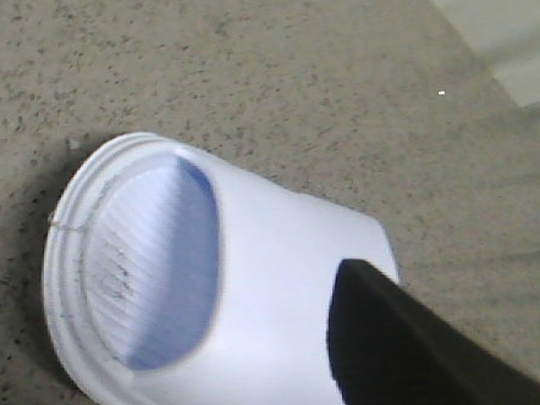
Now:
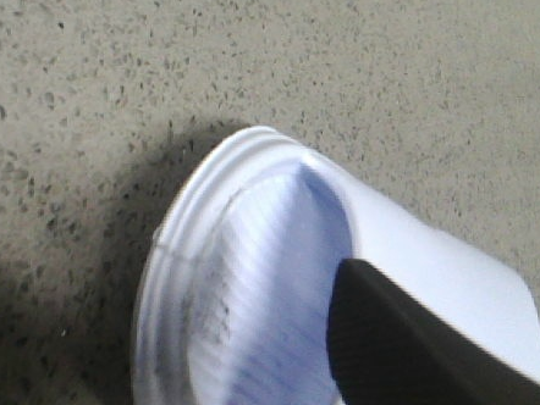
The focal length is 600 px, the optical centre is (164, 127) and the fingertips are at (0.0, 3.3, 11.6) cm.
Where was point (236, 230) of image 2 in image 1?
[126, 211]
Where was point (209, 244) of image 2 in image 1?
[96, 220]
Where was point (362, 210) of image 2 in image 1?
[226, 182]
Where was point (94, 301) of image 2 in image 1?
[18, 283]
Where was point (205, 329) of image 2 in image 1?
[106, 287]
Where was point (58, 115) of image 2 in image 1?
out of view
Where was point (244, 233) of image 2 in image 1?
[135, 214]
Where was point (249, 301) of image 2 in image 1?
[148, 268]
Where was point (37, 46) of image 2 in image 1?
out of view
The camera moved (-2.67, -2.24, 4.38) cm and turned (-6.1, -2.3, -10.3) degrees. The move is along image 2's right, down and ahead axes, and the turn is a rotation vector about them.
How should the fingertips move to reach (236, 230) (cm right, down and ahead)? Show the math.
Match in image 1: (126, 211)
Lens distortion: small
Corrected for the turn = (126, 211) rotated by (6.1, 2.3, 10.3) degrees = (142, 141)
Disparity in x = 142 - 236 = -94 px
Pixels from centre = 142 - 164 = -22 px
Depth = (focal length × move right - pixels from centre × move ahead) / disparity = (600 × (-2.67) - (-22) × 4.38) / (-94) = (-1602 - (-96.36)) / (-94) = -1505.64 / (-94) = 16.0 cm
Right of the camera = (x - centre x) × depth / focal length = (236 - 164) × 16.0 / 600 = 1.9 cm
Down from the camera = (y - centre y) × depth / focal length = (230 - 127) × 16.0 / 600 = 2.7 cm
Offset = (right, down, depth) - fingertips = (1.9, 2.7, 16.0) - (0.0, 3.3, 11.6) = (1.9, -0.6, 4.4) cm
If I closed now, would that point be between the fingertips? no
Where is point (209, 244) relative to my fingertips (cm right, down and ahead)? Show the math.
Match in image 1: (96, 220)
Lens distortion: small
Corrected for the turn = (96, 220) rotated by (6.1, 2.3, 10.3) degrees = (111, 144)
Disparity in y = 144 - 244 = -100 px
Pixels from centre = 144 - 127 = 17 px
Depth = (focal length × move down - pixels from centre × move ahead) / disparity = (600 × (-2.24) - 17 × 4.38) / (-100) = (-1344 - 74.46) / (-100) = -1418.46 / (-100) = 14.2 cm
Right of the camera = (x - centre x) × depth / focal length = (209 - 164) × 14.2 / 600 = 1.1 cm
Down from the camera = (y - centre y) × depth / focal length = (244 - 127) × 14.2 / 600 = 2.8 cm
Offset = (right, down, depth) - fingertips = (1.1, 2.8, 14.2) - (0.0, 3.3, 11.6) = (1.1, -0.5, 2.6) cm
If I closed now, would that point be between the fingertips? no
